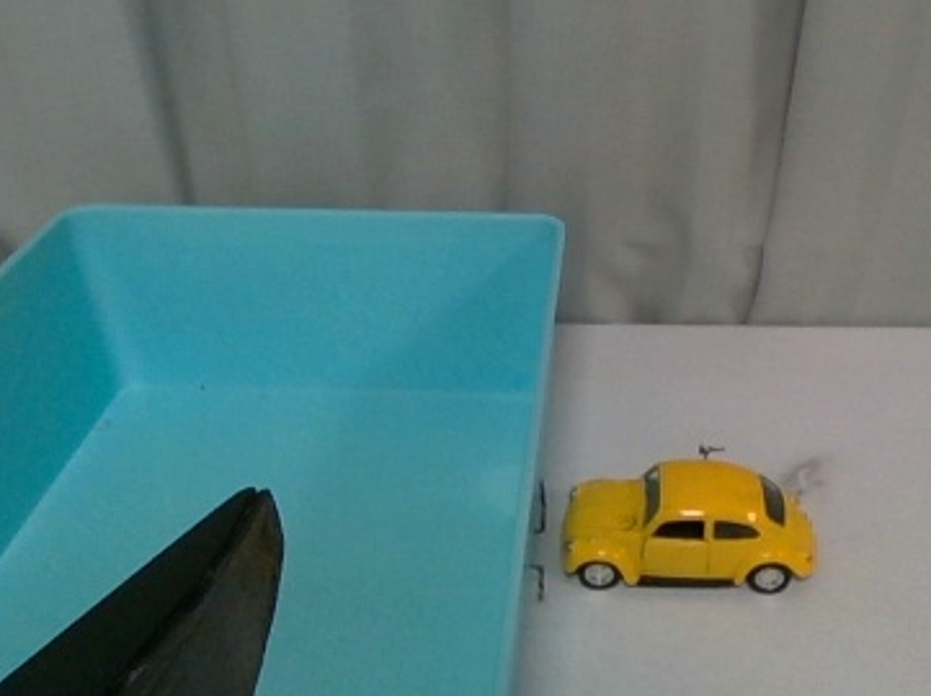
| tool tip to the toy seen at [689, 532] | 32.3 cm |
